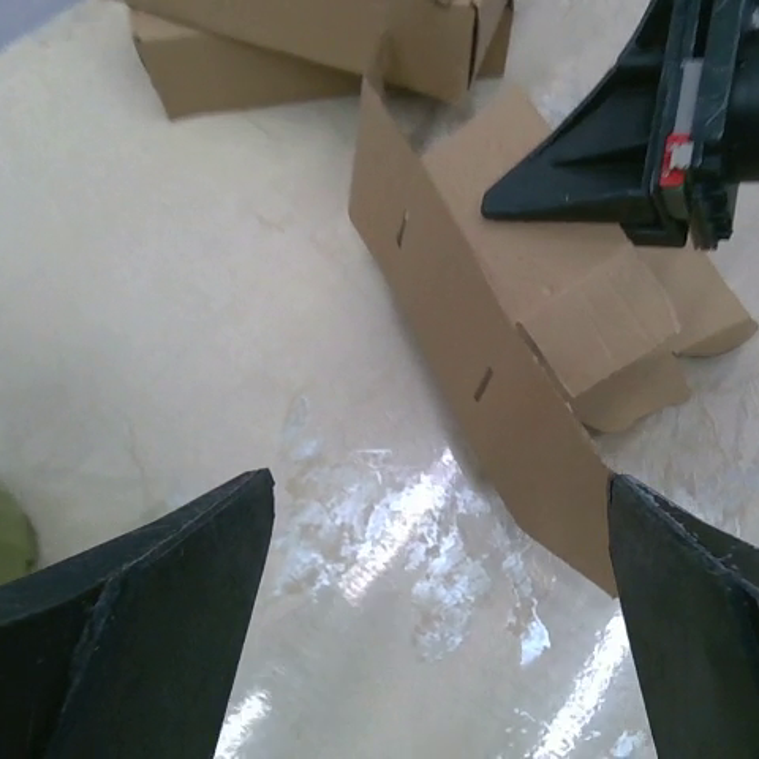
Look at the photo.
Input: What is the depth gap between the gripper fingertips and the paper box seen at <203, 71>, along the approach direction only?
(1) 22 cm
(2) 36 cm
Output: 2
Input: Compute the lateral displacement of the paper box seen at <203, 71> from the center of the fingertips.
(1) left: 17 cm
(2) right: 17 cm
Output: 1
